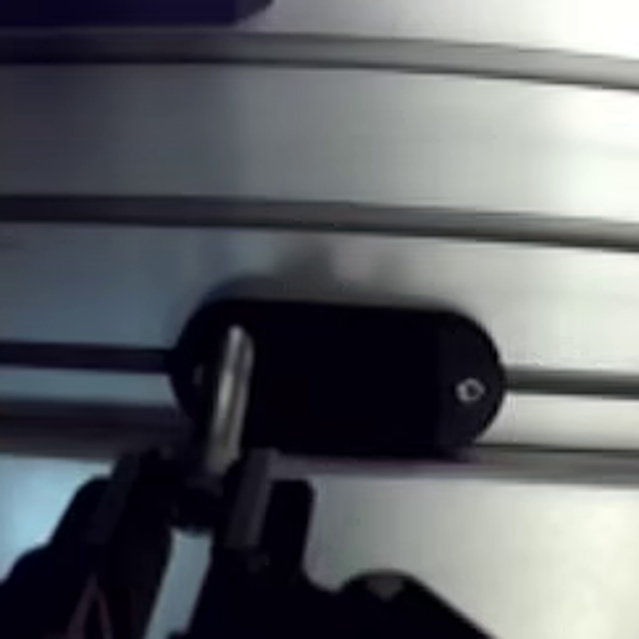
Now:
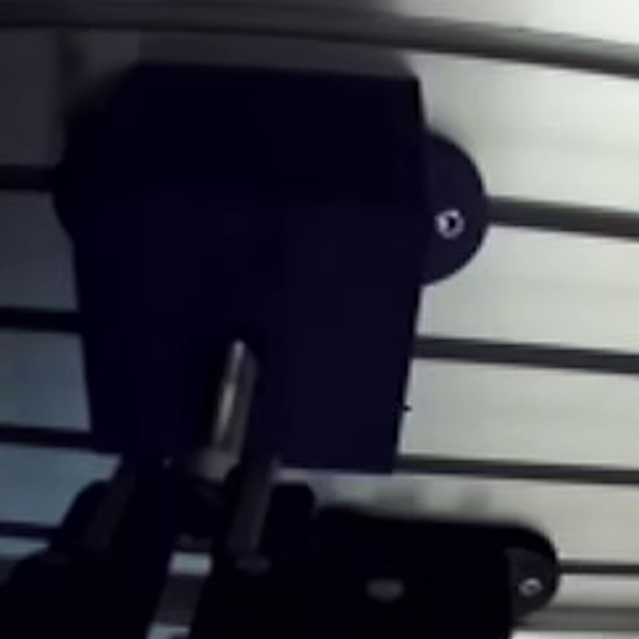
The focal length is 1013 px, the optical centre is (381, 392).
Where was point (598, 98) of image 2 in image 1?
out of view
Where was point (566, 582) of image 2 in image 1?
[511, 399]
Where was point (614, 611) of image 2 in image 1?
[585, 454]
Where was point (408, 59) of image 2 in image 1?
out of view
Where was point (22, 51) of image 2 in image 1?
out of view
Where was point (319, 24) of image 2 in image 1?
out of view
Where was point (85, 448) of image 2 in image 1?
out of view
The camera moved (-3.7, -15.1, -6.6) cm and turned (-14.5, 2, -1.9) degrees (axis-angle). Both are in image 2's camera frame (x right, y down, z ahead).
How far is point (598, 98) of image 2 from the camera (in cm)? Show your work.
In image 1: out of view, so can't triangulate
Estimated depth ≈ 25.6 cm
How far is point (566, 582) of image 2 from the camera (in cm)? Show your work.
In image 1: (511, 399)
Lens distortion: small
Corrected for the turn = (511, 399) rotated by (14.5, -2, 1.9) degrees = (482, 142)
Disparity in y = 142 - 582 = -440 px
Pixels from centre = 142 - 392 = -250 px
Depth = (focal length · move down - pixels from centre · move ahead) / disparity = (1013 · (-15.1) - (-250) · (-6.6)) / (-440) = (-15296.3 - 1650) / (-440) = -16946.3 / (-440) = 38.5 cm
